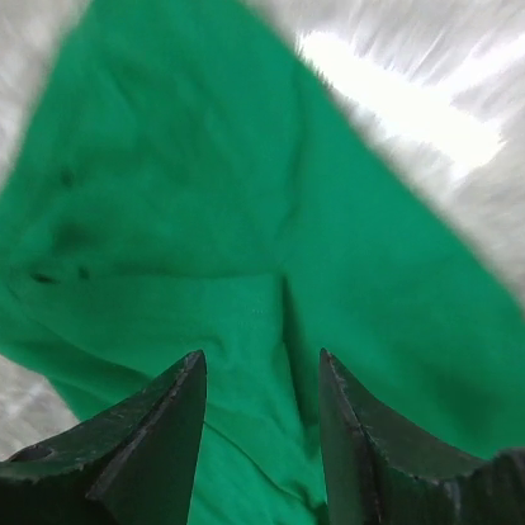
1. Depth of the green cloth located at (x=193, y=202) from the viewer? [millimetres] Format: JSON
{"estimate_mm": 225}
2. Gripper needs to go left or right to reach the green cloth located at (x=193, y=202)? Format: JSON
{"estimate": "left"}
